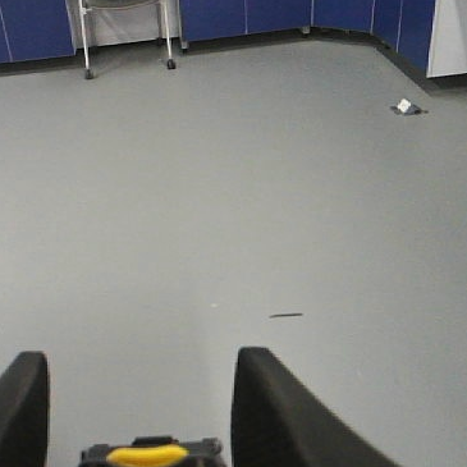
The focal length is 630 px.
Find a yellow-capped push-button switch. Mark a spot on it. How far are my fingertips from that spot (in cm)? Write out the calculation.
Where the fingertips would meet: at (144, 392), depth: about 12.0 cm
Yellow-capped push-button switch: at (160, 457), depth: about 11.1 cm
Forward = object depth - fingertip depth = 11.1 - 12.0 = -0.9 cm
Right of the fingertips: about 0.3 cm
Down from the fingertips: about 0.9 cm
Distance = sqrt(forward^2 + right^2 + down^2) = sqrt((-0.9)^2 + 0.3^2 + 0.9^2) = 1.3 cm
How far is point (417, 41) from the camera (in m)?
2.96
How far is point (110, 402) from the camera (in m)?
1.52
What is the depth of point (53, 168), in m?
2.70
